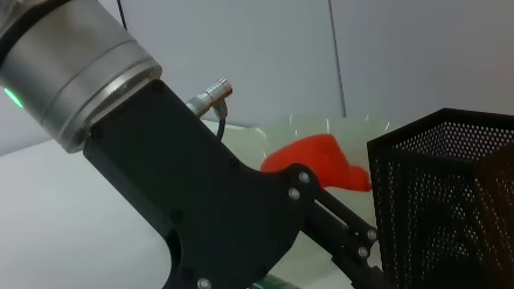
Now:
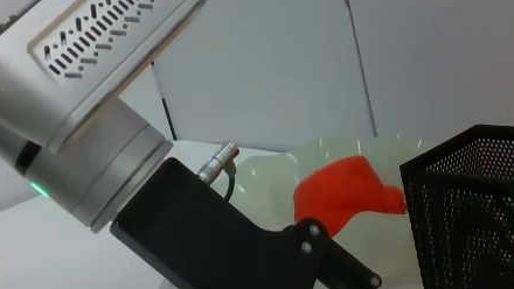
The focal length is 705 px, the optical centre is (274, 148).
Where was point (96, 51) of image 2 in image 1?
moved
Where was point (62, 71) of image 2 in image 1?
moved
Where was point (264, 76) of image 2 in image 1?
[238, 50]
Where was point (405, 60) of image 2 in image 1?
[379, 43]
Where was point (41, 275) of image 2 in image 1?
[1, 234]
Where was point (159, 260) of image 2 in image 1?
moved
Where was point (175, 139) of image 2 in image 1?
hidden
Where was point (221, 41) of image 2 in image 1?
[197, 12]
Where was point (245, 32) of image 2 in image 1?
[222, 4]
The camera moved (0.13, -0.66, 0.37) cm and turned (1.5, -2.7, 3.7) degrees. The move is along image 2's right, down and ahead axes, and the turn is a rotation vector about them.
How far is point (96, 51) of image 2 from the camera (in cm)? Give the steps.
Same point in image 1: it moved, so can't triangulate
Estimated depth: about 26.8 cm
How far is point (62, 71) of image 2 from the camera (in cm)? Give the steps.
Same point in image 1: it moved, so can't triangulate
Estimated depth: about 26.4 cm
